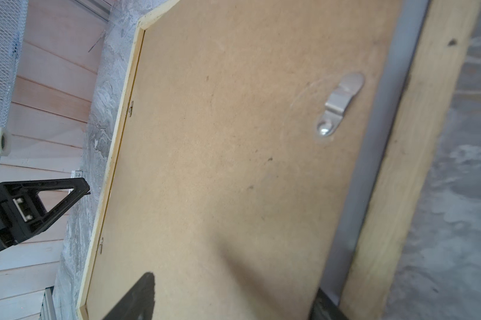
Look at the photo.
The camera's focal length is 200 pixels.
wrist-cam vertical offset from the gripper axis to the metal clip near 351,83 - 82 millimeters up
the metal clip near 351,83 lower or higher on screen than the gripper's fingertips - higher
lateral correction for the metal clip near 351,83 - right
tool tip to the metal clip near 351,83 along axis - 22 millimeters
